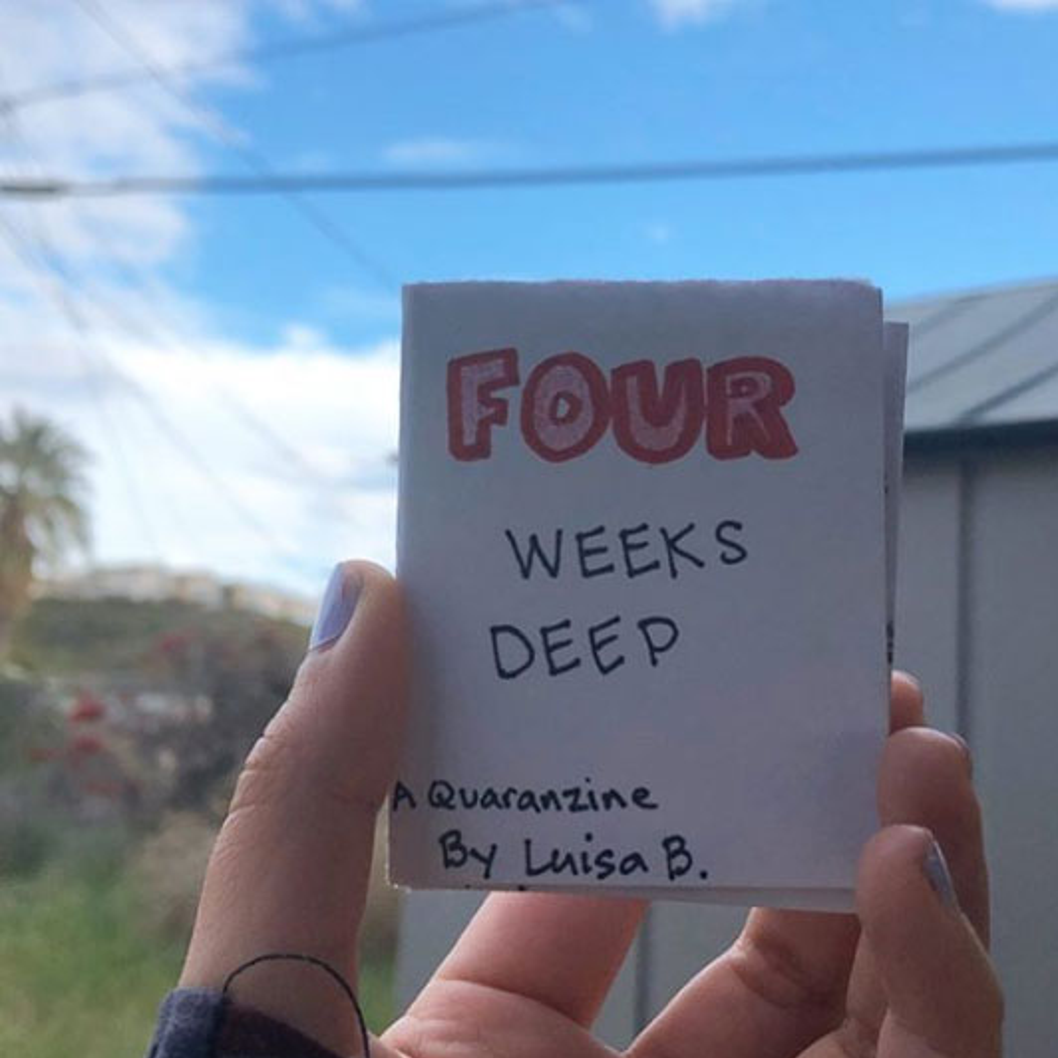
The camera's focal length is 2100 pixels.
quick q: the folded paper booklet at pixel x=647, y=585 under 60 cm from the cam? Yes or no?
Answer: yes
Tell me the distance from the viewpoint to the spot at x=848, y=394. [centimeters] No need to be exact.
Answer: 25
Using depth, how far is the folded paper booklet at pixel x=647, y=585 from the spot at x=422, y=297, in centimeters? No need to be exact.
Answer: 4
